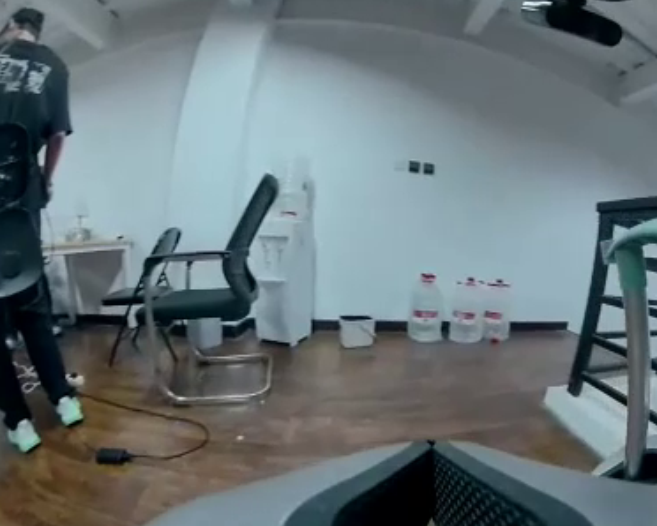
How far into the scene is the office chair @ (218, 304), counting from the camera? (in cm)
109.0 cm.
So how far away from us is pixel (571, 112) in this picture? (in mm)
1697 mm.
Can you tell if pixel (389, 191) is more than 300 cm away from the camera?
No.
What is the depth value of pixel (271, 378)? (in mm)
1304 mm.
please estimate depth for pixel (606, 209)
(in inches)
25.4 in.
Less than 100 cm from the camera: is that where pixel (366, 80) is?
No.
